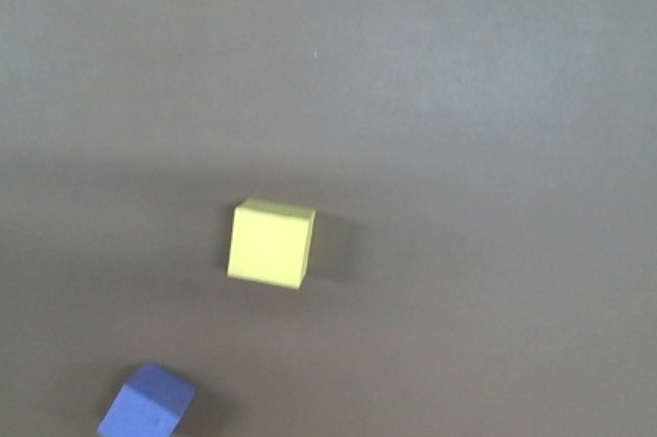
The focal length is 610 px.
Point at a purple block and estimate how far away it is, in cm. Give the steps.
Pixel: (150, 405)
Edge pixels: (119, 394), (174, 427)
Apparent span = √((174 − 119)² + (427 − 394)²) = 64 px
True span ≈ 5.9 cm
Distance from the camera = focal length × true span / apparent span = 610 × 5.9 / 64 = 56.2 cm
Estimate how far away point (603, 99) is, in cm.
51.8
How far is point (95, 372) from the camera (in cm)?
61.6
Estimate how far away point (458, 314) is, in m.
0.574
